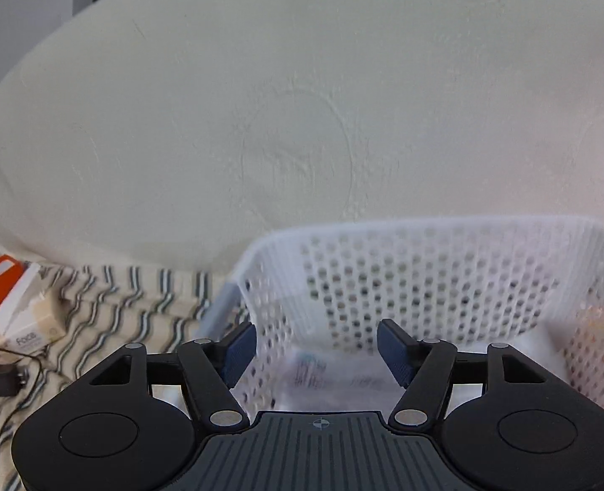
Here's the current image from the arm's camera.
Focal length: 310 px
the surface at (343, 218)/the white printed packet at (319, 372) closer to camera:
white printed packet at (319, 372)
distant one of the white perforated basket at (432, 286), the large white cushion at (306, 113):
large white cushion
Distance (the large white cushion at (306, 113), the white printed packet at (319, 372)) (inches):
11
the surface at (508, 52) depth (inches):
10
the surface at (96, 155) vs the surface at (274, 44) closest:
surface at (274, 44)
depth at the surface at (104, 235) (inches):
20
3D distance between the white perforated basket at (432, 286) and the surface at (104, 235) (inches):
21
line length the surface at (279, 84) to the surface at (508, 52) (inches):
11
